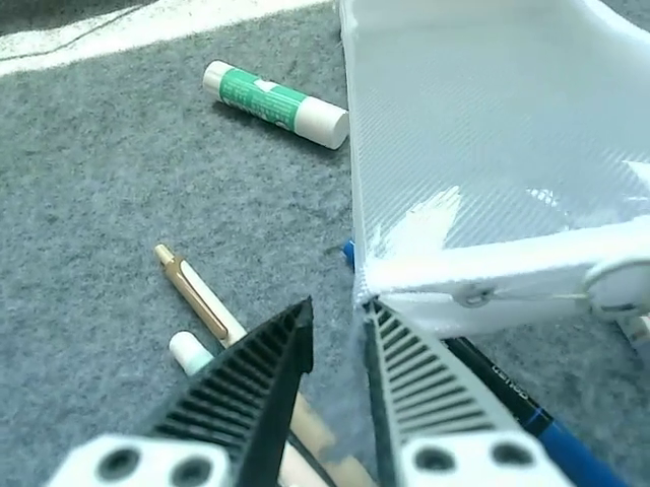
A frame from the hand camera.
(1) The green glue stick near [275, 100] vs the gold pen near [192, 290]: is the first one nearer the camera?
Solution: No.
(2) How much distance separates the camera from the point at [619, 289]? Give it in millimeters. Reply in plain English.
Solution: Along the camera's viewing axis, the point at [619, 289] is 124 millimeters out.
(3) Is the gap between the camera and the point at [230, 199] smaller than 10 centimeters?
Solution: No.
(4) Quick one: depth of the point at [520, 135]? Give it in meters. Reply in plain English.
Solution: From the lens, the point at [520, 135] is about 0.211 meters away.
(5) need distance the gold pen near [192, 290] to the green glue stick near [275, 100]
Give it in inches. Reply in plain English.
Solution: The gold pen near [192, 290] and the green glue stick near [275, 100] sit about 4.0 inches from each other.
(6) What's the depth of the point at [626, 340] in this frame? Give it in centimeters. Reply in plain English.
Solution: Along the camera's viewing axis, the point at [626, 340] is 17.4 centimeters out.
